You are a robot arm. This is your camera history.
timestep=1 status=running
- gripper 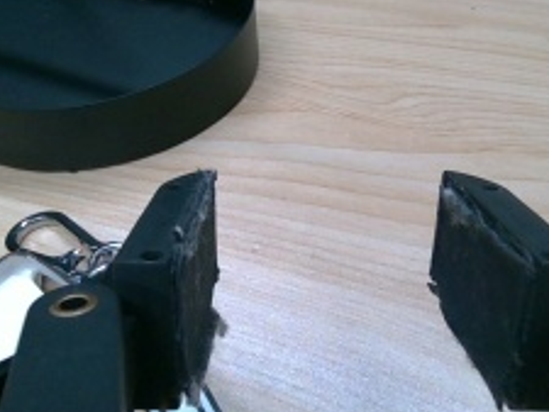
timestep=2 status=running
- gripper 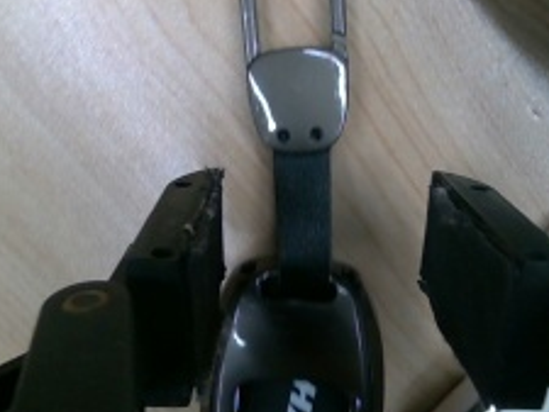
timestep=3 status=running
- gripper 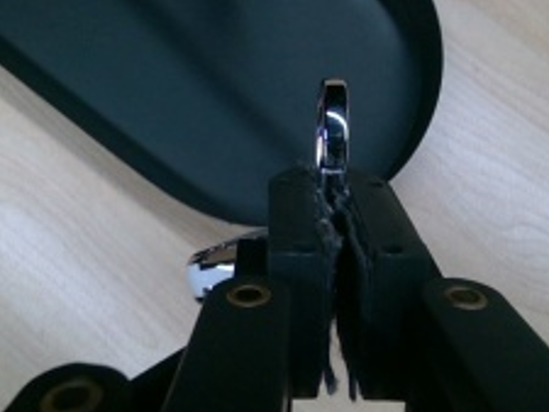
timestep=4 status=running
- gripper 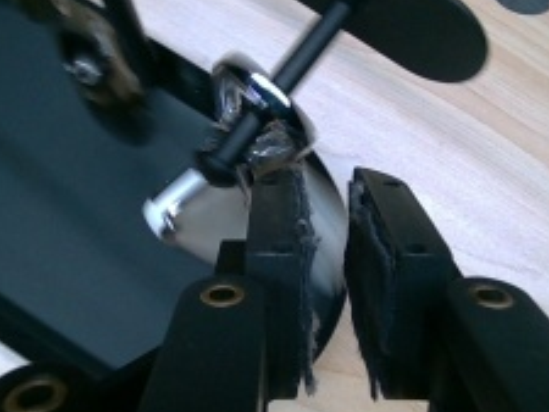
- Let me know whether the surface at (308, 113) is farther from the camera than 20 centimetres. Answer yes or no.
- Yes
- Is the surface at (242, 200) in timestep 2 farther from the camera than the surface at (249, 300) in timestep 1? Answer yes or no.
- No
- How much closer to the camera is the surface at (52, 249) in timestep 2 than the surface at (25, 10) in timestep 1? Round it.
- 17 centimetres
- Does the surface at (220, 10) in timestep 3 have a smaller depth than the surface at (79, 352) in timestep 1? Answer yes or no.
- No
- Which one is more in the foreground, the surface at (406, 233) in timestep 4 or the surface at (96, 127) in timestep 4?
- The surface at (406, 233) in timestep 4
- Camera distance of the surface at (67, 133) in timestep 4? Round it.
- ~28 centimetres
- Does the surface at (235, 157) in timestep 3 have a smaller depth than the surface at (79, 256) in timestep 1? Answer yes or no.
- No
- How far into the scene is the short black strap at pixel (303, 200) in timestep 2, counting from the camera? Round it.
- ~10 centimetres
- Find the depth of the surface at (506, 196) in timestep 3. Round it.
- ~26 centimetres
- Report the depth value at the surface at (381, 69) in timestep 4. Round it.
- ~30 centimetres
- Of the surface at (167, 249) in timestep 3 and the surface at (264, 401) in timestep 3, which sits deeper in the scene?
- The surface at (167, 249) in timestep 3
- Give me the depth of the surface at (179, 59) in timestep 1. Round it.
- ~26 centimetres
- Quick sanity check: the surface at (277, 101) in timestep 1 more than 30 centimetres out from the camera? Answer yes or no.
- No
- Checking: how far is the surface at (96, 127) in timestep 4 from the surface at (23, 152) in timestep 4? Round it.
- ~4 centimetres
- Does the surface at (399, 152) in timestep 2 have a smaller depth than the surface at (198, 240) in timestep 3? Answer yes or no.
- Yes
